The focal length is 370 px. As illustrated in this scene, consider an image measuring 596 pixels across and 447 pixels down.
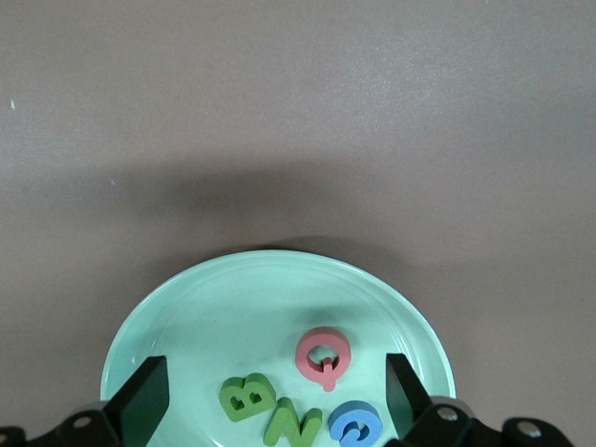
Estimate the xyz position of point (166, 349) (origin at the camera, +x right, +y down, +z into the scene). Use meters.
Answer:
(-0.078, 0.075, 0.219)

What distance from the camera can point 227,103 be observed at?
0.193 meters

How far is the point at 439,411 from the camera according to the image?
0.341 feet

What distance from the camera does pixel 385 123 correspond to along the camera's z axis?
0.634 feet

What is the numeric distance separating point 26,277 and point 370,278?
19.9cm

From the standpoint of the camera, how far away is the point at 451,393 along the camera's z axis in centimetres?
19.8

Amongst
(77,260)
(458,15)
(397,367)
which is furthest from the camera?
(77,260)

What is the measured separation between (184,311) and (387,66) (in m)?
0.173

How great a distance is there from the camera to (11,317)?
0.731 feet

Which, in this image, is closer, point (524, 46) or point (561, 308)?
point (524, 46)

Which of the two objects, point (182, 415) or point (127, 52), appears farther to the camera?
point (182, 415)

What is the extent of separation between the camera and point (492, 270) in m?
0.210

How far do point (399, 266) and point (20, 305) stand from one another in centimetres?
22.6

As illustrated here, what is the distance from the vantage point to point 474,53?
184 mm

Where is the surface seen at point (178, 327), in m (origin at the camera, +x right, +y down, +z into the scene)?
(-0.070, 0.061, 0.216)

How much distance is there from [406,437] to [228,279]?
0.136 metres

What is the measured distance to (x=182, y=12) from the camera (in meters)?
0.183
